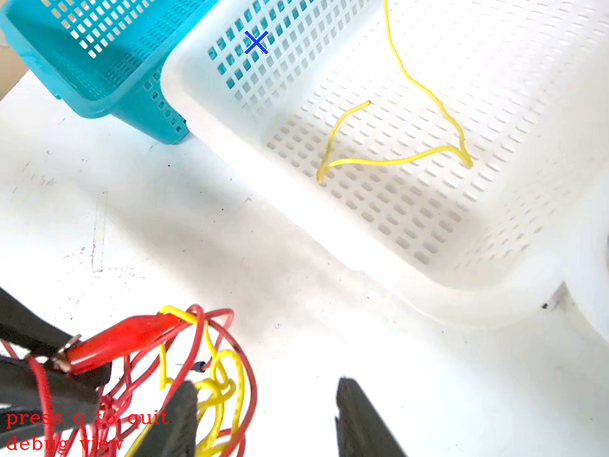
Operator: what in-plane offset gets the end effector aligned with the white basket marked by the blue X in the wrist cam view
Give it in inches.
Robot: 0.2 inches left, then 2.9 inches up
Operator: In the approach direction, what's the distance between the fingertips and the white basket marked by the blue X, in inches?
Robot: 9.9 inches
